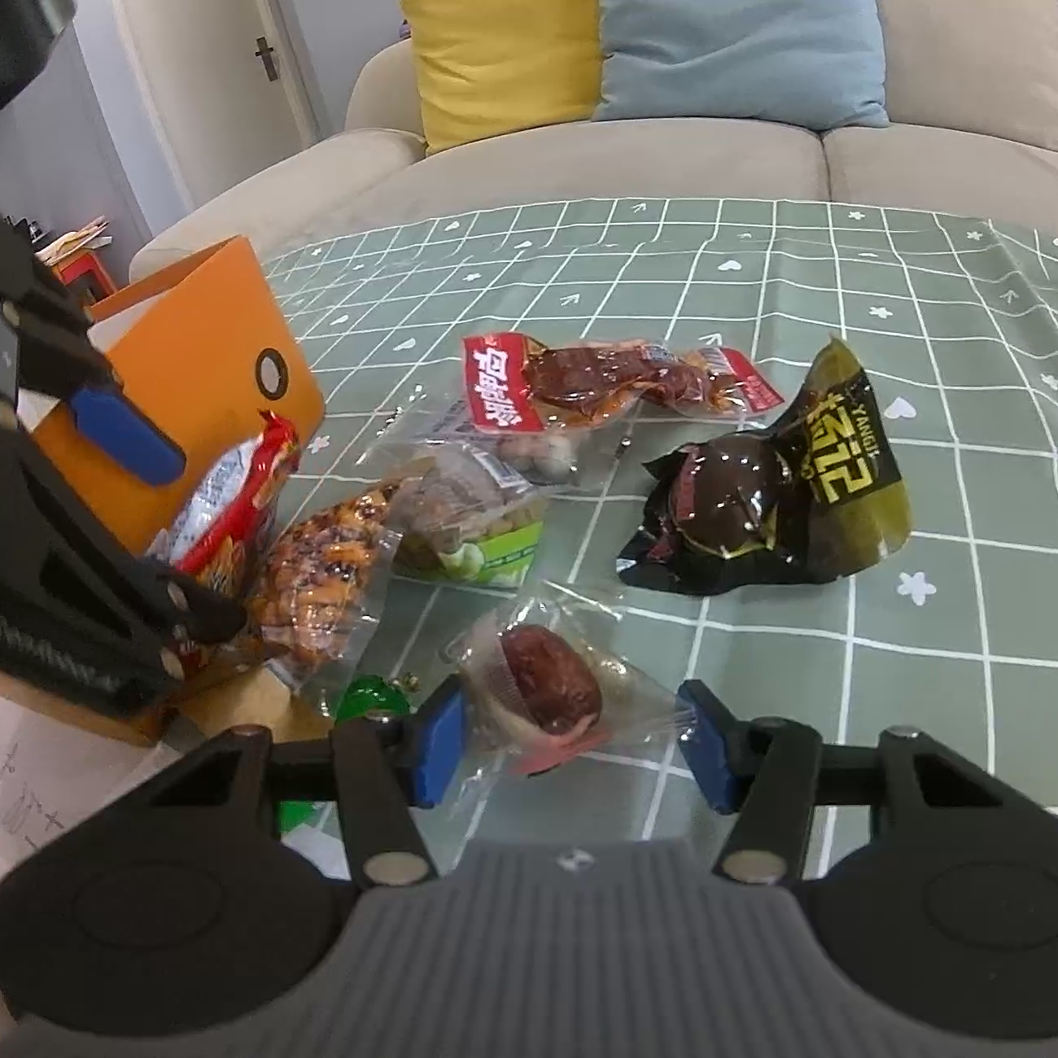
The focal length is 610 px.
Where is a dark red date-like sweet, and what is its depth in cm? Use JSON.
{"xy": [556, 684], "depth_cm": 13.0}
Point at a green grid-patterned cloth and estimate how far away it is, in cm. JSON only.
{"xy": [1054, 618], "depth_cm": 15.6}
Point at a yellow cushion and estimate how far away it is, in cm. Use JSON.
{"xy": [497, 67], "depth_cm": 78.9}
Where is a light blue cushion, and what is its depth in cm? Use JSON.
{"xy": [805, 63], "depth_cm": 58.1}
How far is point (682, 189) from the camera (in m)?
0.485
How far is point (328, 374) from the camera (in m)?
0.355
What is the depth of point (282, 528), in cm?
25.8
